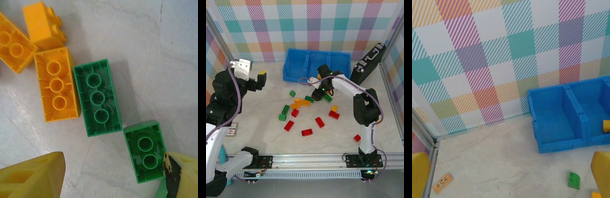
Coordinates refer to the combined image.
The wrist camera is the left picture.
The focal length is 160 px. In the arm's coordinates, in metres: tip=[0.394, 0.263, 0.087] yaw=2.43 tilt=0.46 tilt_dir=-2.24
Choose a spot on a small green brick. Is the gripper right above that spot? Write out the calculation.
Small green brick: at (144, 151)
Where the gripper would land: (115, 134)
Offset right in the picture ≈ 0.026 m
Offset up in the picture ≈ -0.012 m
Picture right, in the arm's axes = (cos(yaw), sin(yaw)) = (cos(2.43), sin(2.43)) = (-0.757, 0.653)
Picture up, in the arm's axes = (-sin(yaw), cos(yaw)) = (-0.653, -0.757)
Move = offset right × picture right + offset up × picture up = 0.026 × (-0.757, 0.653) + (-0.012) × (-0.653, -0.757) = (-0.012, 0.026) m
New position = tip + move = (0.394, 0.263) + (-0.012, 0.026) = (0.382, 0.289) m
Distance to move = √((-0.012)² + 0.026²) = 0.029 m
Lined up (within 0.02 m)? 0.029 ≥ 0.02, so no
